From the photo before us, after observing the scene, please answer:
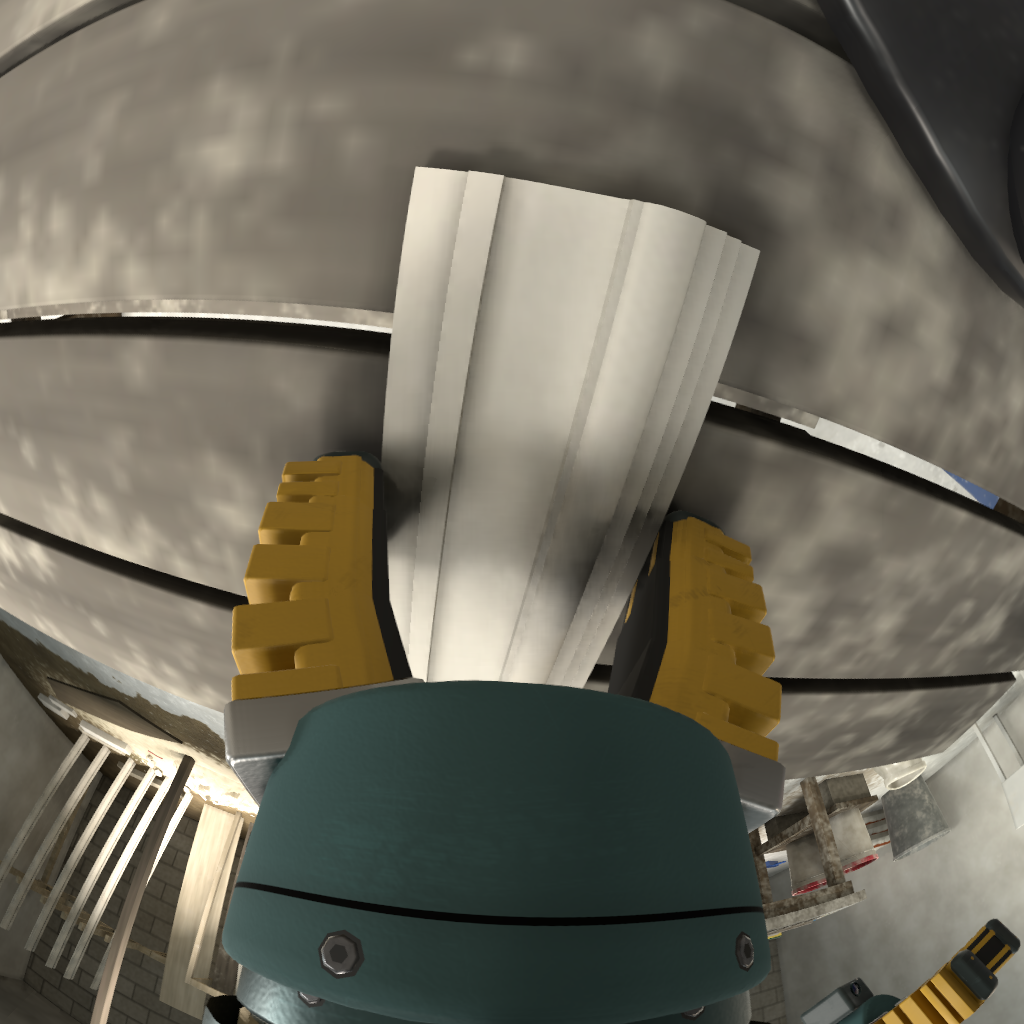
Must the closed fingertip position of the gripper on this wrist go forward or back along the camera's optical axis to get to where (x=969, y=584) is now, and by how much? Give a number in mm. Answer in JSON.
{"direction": "forward", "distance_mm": 20}

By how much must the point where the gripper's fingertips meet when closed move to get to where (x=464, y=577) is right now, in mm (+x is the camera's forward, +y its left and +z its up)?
(12, 14, -8)

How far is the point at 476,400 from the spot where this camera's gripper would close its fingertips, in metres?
0.04

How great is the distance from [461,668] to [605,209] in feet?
0.45

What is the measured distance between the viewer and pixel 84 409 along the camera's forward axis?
0.11m

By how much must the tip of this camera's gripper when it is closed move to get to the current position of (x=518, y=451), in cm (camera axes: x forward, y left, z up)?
(-1.2, 0.0, 2.4)

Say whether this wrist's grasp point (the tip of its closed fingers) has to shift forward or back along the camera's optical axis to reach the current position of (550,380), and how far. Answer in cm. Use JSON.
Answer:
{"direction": "back", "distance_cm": 2.3}

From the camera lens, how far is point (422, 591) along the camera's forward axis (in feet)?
0.43

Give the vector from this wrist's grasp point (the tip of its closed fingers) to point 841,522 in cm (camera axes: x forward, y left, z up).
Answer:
(0.6, -10.3, 0.7)

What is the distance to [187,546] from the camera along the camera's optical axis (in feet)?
0.46

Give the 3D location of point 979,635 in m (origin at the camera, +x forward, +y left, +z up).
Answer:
(0.158, -0.252, -0.067)

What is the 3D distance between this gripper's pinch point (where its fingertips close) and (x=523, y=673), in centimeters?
4.0

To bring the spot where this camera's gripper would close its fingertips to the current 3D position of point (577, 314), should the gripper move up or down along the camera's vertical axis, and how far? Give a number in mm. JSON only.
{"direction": "up", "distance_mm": 48}

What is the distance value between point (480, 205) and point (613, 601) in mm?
108

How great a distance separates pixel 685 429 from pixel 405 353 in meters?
0.07

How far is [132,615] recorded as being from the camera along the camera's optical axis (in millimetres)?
169

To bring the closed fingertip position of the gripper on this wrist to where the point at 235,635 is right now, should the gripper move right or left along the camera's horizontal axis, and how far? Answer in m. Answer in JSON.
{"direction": "left", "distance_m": 0.042}

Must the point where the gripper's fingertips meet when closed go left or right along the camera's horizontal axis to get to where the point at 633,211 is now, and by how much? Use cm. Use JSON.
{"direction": "right", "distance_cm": 2.0}

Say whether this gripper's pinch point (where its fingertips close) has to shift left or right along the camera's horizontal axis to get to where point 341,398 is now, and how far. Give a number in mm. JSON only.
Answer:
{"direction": "left", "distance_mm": 44}

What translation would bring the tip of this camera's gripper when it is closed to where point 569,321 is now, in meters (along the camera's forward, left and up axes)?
(-0.030, -0.010, 0.048)
